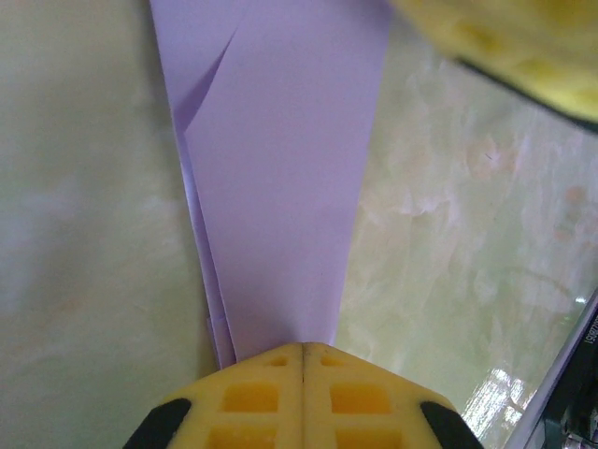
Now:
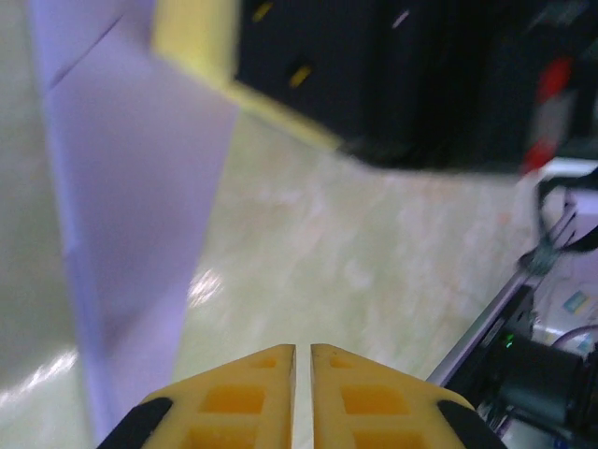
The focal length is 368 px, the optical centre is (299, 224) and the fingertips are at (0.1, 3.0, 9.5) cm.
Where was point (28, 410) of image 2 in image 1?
out of view
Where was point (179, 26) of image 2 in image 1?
out of view
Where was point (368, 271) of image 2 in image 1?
[494, 280]
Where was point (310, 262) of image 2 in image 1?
[446, 279]
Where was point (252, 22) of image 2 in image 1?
out of view
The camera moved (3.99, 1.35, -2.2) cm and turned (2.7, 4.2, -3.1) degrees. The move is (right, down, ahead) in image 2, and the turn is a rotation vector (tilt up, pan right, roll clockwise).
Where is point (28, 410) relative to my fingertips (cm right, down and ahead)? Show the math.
Same point in image 1: out of view, so can't triangulate
Depth ~ 9.9 cm
Right of the camera = (x - centre x) * depth / focal length = (28 - 299) * 9.9 / 368 = -7.3 cm
Down from the camera = (y - centre y) * depth / focal length = (410 - 224) * 9.9 / 368 = 5.0 cm
Offset = (right, down, depth) - fingertips = (-7.3, 5.0, 9.9) - (0.1, 3.0, 9.5) = (-7.4, 2.0, 0.4) cm
Between the fingers? no
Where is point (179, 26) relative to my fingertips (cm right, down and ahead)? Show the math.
Same point in image 1: out of view, so can't triangulate
Depth ~ 9.5 cm
Right of the camera = (x - centre x) * depth / focal length = (179 - 299) * 9.5 / 368 = -3.1 cm
Down from the camera = (y - centre y) * depth / focal length = (26 - 224) * 9.5 / 368 = -5.1 cm
Offset = (right, down, depth) - fingertips = (-3.1, -5.1, 9.5) - (0.1, 3.0, 9.5) = (-3.2, -8.1, 0.0) cm
Between the fingers? no
